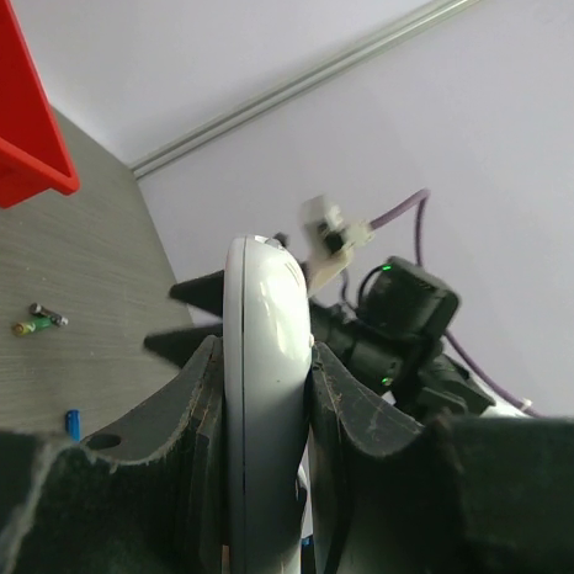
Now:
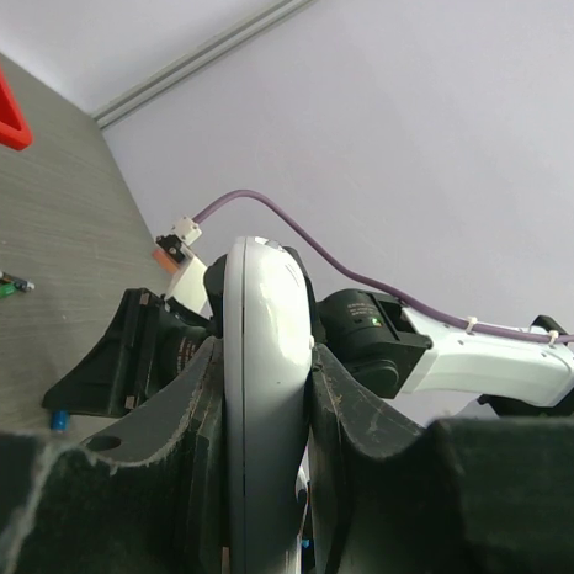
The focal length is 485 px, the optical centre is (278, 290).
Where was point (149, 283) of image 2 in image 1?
[172, 325]
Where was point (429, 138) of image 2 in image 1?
[450, 200]
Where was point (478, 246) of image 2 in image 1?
[498, 306]
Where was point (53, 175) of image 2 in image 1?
[92, 219]
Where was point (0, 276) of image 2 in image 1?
[38, 310]
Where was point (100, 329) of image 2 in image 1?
[125, 367]
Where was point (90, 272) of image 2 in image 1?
[119, 312]
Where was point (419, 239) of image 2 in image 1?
hidden
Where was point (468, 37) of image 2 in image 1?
[489, 108]
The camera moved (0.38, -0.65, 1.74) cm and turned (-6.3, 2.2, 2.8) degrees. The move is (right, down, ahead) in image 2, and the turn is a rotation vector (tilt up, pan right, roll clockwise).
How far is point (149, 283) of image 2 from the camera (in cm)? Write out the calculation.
In image 1: (172, 325)
Lens distortion: small
Corrected for the turn = (172, 325) rotated by (6.3, -2.2, -2.8) degrees = (153, 277)
Parallax in y = 277 − 283 = -6 px, too small to triangulate
Depth by eye ≈ 75.0 cm
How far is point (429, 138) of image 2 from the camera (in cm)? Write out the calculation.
In image 1: (450, 200)
Lens distortion: small
Corrected for the turn = (450, 200) rotated by (6.3, -2.2, -2.8) degrees = (428, 137)
Parallax in x = 428 − 429 = -1 px, too small to triangulate
Depth by eye ≈ 84.2 cm
